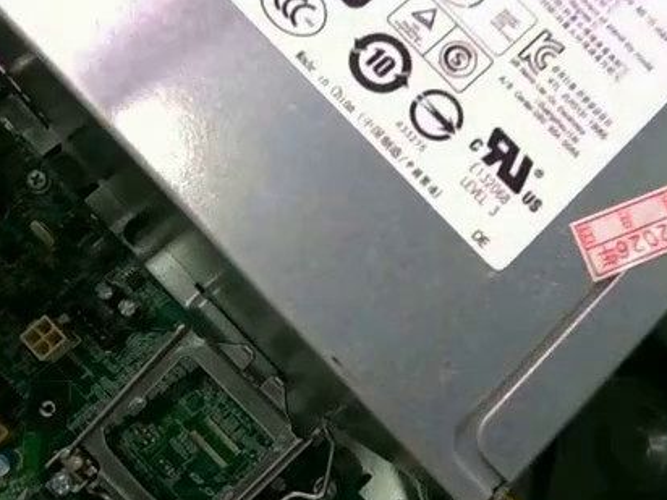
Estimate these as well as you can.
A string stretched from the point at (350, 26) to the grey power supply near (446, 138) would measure 1.6 cm.
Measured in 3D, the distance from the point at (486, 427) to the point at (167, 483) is 15.3 cm.
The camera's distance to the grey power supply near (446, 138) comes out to 7.0 cm.
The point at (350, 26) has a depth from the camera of 7.1 cm.
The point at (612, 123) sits 7.2 cm from the camera.
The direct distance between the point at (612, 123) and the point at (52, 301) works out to 17.5 cm.
